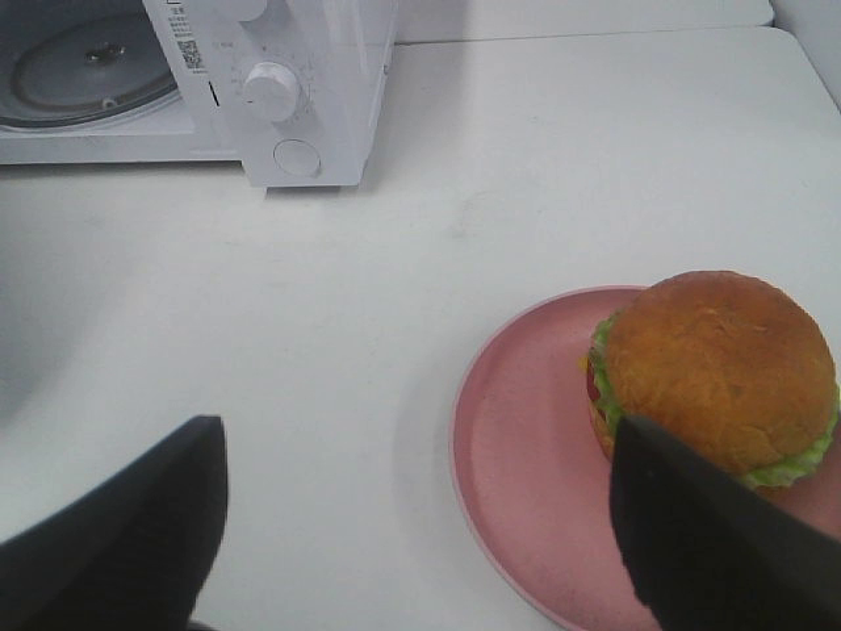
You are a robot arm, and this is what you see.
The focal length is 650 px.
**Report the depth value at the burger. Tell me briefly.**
0.291 metres, roughly.

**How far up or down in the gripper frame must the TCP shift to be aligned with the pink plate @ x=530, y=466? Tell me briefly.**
About 0.148 metres down.

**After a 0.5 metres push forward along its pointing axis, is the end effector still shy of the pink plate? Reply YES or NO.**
NO.

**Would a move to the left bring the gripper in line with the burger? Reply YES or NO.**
NO.

